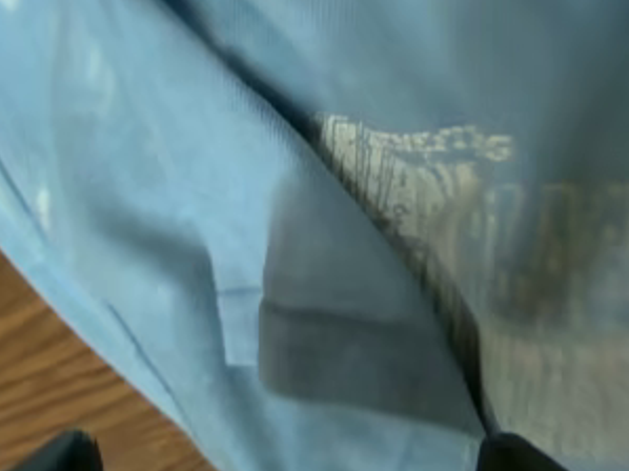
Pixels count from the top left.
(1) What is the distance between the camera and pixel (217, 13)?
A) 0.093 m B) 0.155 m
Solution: B) 0.155 m
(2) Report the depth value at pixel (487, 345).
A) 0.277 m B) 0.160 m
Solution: B) 0.160 m
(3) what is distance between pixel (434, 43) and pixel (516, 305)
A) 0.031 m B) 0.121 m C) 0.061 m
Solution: C) 0.061 m
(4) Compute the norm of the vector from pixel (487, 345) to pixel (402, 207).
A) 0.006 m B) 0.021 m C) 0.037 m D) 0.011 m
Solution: C) 0.037 m
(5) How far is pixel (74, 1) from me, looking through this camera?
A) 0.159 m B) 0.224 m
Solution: A) 0.159 m
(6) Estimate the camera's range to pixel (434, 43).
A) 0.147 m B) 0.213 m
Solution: A) 0.147 m
